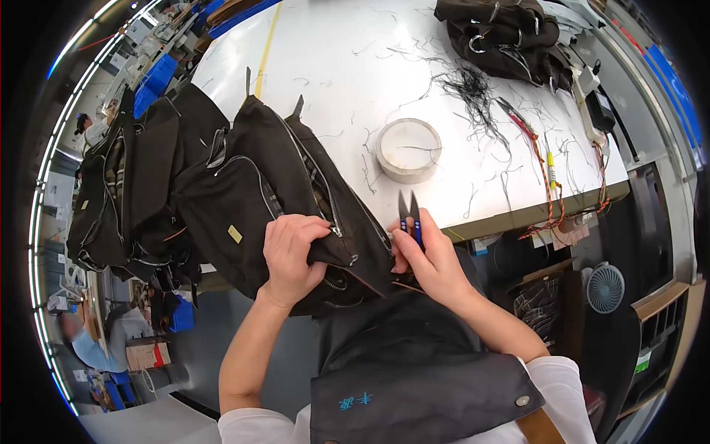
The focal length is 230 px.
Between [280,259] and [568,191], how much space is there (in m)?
0.440

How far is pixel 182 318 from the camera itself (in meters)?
1.046

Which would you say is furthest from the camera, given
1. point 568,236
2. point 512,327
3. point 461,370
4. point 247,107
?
point 568,236

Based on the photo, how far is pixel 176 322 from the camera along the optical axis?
100.4cm

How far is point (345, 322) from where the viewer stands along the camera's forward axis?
0.412m

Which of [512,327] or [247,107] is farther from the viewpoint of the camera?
[247,107]

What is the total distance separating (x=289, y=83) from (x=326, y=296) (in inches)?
17.38

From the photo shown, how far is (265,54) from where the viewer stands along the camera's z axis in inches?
18.06

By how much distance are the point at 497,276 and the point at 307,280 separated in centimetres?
94.9

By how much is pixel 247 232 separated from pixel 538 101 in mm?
553

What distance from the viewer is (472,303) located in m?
0.232

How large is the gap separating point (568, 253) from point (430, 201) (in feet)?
2.638

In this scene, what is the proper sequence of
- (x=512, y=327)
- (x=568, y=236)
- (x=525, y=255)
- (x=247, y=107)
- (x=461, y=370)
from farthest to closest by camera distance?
1. (x=525, y=255)
2. (x=568, y=236)
3. (x=247, y=107)
4. (x=512, y=327)
5. (x=461, y=370)

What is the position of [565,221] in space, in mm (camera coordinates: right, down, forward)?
(715, 0, 580)

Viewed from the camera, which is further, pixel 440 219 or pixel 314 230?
pixel 440 219

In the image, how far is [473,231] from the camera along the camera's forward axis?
0.298m

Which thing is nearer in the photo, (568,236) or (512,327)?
(512,327)

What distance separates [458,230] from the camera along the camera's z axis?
304 millimetres

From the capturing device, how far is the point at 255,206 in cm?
27.5

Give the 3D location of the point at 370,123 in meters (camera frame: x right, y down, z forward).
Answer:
(0.007, -0.164, 0.357)

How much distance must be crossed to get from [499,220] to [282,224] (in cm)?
29.0

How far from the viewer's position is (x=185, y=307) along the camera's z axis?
3.510ft

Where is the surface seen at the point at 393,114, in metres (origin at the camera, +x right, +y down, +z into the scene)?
(0.047, -0.181, 0.352)
